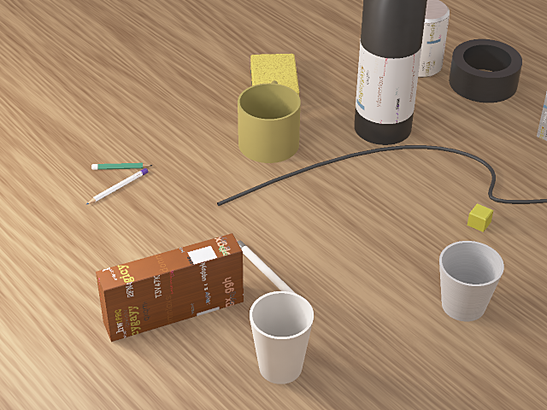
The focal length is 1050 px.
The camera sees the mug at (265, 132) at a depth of 4.9 ft.
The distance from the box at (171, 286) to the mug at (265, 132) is 1.1 ft.
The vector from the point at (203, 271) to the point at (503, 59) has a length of 2.3 ft.
